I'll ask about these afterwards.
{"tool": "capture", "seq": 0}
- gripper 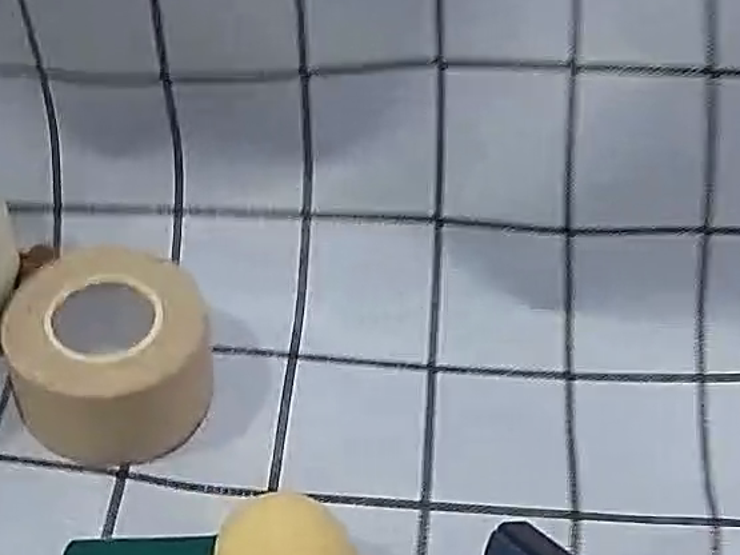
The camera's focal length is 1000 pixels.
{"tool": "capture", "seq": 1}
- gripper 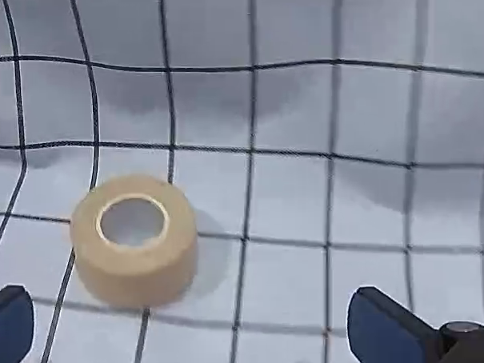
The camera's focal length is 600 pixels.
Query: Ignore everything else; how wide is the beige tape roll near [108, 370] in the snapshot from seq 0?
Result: 4 cm.
